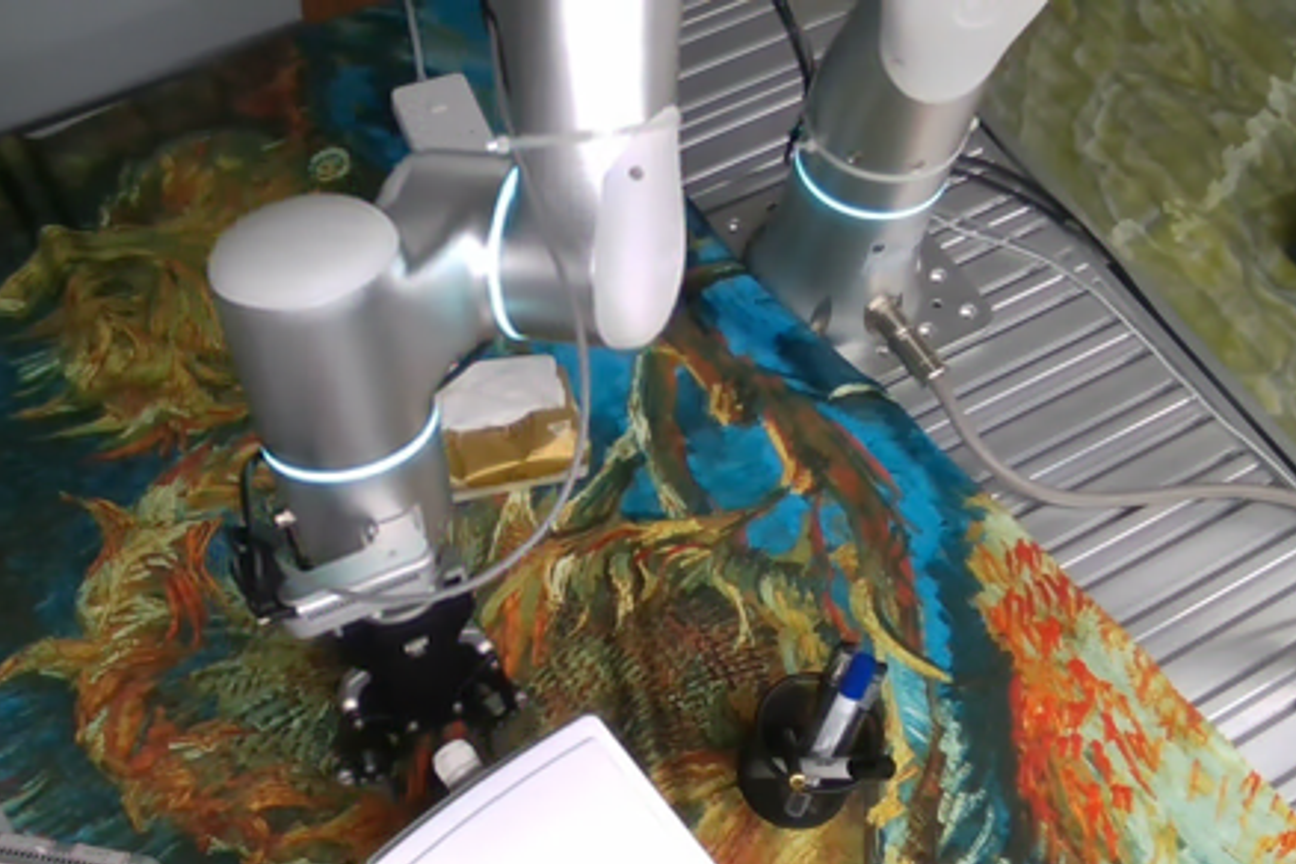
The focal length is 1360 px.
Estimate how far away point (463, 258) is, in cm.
71.4
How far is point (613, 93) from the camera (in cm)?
68.1
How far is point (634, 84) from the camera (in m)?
0.68
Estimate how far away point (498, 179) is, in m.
0.73
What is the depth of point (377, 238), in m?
0.66
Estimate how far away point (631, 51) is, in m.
0.68
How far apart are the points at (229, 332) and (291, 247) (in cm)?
6.8
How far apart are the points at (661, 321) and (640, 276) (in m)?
0.04
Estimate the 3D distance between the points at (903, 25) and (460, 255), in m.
0.40
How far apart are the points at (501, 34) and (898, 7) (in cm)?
33.8
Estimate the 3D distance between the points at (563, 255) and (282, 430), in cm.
17.1
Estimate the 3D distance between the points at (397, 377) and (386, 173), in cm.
12.0
